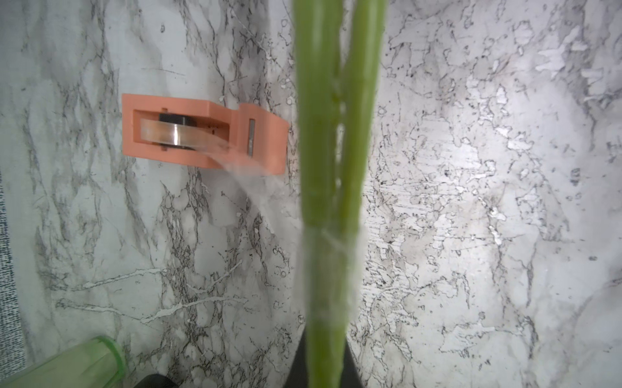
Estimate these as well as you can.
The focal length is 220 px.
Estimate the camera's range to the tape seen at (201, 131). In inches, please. 6.3 inches
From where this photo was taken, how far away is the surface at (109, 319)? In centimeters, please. 26.8 centimeters
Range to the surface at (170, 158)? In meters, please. 0.156 meters
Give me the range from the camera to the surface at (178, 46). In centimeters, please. 20.4 centimeters
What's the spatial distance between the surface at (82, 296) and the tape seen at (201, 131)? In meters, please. 0.289 meters
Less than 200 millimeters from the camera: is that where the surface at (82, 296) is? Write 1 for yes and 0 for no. 0
